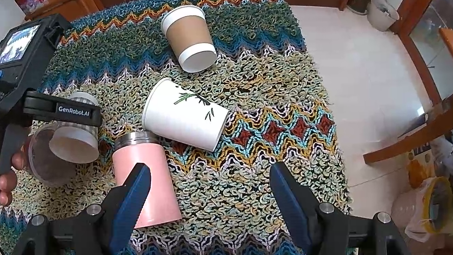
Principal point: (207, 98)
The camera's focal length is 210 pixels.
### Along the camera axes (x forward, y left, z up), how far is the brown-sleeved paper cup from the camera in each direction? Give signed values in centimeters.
(27.8, 3.8, 11.9)

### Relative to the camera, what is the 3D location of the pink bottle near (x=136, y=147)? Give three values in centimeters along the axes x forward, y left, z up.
(21.3, 8.0, -3.9)

